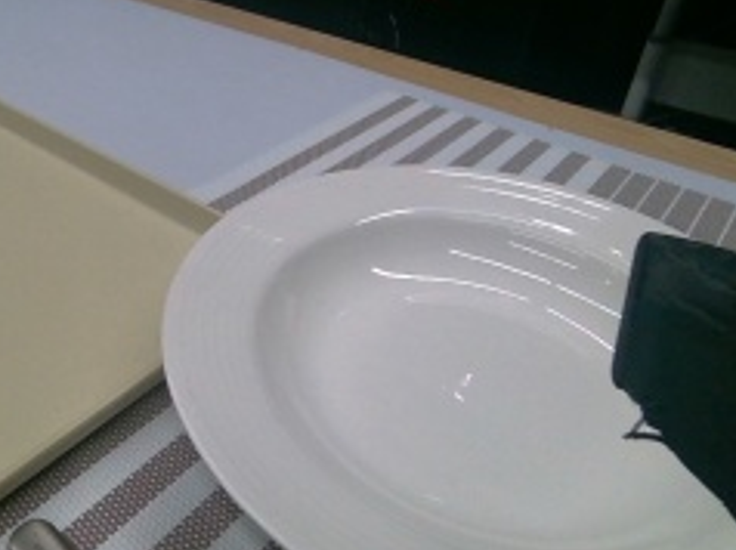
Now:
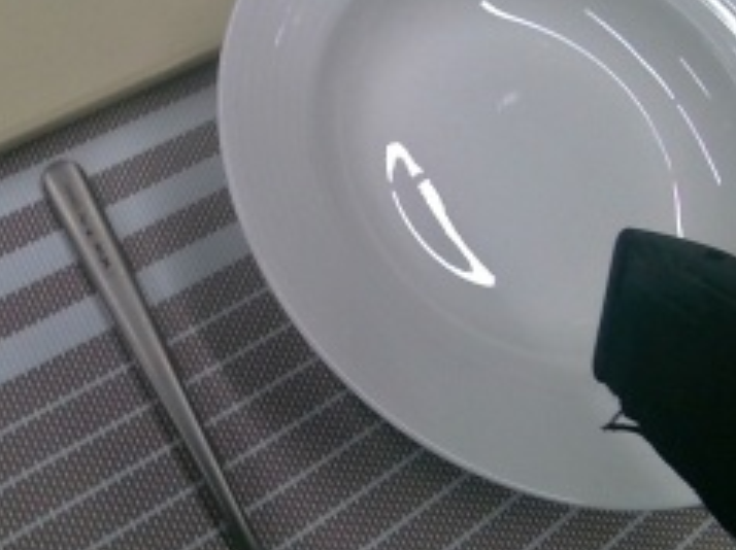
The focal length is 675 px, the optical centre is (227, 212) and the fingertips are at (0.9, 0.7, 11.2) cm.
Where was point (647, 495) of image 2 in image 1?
out of view
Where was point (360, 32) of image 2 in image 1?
[280, 318]
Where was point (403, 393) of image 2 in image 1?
out of view
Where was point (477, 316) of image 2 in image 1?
[491, 526]
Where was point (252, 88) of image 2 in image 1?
[200, 376]
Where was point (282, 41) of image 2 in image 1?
[215, 337]
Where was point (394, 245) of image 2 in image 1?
[386, 482]
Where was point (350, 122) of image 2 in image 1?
[302, 389]
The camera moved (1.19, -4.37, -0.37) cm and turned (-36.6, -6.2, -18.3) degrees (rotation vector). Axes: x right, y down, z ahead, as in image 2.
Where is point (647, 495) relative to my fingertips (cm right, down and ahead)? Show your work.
Same point in image 1: out of view, so can't triangulate
Estimated depth: about 16.8 cm
Right of the camera: about 10.6 cm
Down from the camera: about 7.2 cm
From the fingertips = (right, down, depth) - fingertips = (10.6, 7.2, 16.8) - (0.9, 0.7, 11.2) = (9.7, 6.5, 5.6) cm
Between the fingers? no
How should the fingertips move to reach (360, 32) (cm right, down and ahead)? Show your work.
Same point in image 1: (280, 318)
Lens distortion: small
With the camera's turn undone = (280, 318) rotated by (36.6, 6.2, 18.3) degrees = (401, -108)
Shift in y = -108 - 32 = -140 px
Pixels from centre = -108 - 212 = -320 px
Depth = (focal length * move down - pixels from centre * move ahead) / shift = (675 * (-4.37) - (-320) * (-0.37)) / (-140) = (-2949.75 - 118.4) / (-140) = -3068.15 / (-140) = 21.9 cm
Right of the camera = (x - centre x) * depth / focal length = (360 - 227) * 21.9 / 675 = 4.3 cm
Down from the camera = (y - centre y) * depth / focal length = (32 - 212) * 21.9 / 675 = -5.8 cm
From the fingertips = (right, down, depth) - fingertips = (4.3, -5.8, 21.9) - (0.9, 0.7, 11.2) = (3.4, -6.5, 10.7) cm
Between the fingers? no
